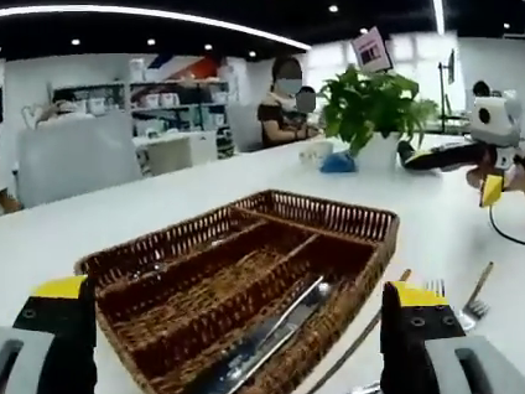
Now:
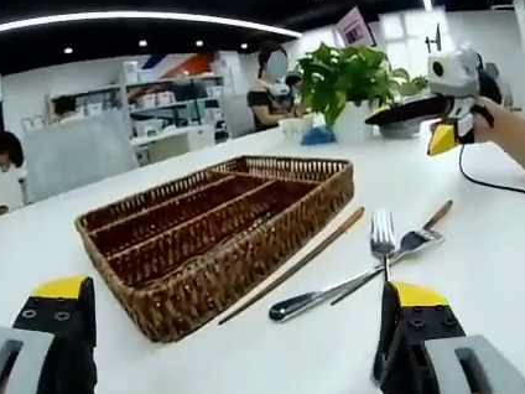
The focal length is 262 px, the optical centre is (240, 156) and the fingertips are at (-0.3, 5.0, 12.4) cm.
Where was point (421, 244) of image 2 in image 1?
[474, 321]
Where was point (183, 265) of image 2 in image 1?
[220, 342]
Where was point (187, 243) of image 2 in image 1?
[225, 321]
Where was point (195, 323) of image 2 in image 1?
out of view
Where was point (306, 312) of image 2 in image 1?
out of view
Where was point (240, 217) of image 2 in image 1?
[281, 281]
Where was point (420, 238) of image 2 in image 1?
[473, 314]
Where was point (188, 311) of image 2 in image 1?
out of view
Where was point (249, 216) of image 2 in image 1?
[290, 277]
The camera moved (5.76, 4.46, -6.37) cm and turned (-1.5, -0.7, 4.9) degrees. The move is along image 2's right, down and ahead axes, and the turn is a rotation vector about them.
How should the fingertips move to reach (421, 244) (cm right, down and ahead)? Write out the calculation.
Same point in image 1: (474, 321)
Lens distortion: too large to triangulate
Depth by eye ~ 19.1 cm
Right of the camera ~ 16.8 cm
Down from the camera ~ 8.2 cm
From the fingertips = (right, down, depth) - fingertips = (16.8, 8.2, 19.1) - (-0.3, 5.0, 12.4) = (17.1, 3.2, 6.7) cm
If I closed now, would that point be between the fingertips? no
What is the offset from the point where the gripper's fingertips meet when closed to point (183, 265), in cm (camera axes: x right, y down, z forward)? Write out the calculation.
Same point in image 1: (220, 342)
Lens distortion: too large to triangulate
Depth by eye ~ 25.7 cm
Right of the camera ~ -6.1 cm
Down from the camera ~ 11.6 cm
From the fingertips = (right, down, depth) - fingertips = (-6.1, 11.6, 25.7) - (-0.3, 5.0, 12.4) = (-5.8, 6.6, 13.3) cm
If I closed now, would that point be between the fingertips? no
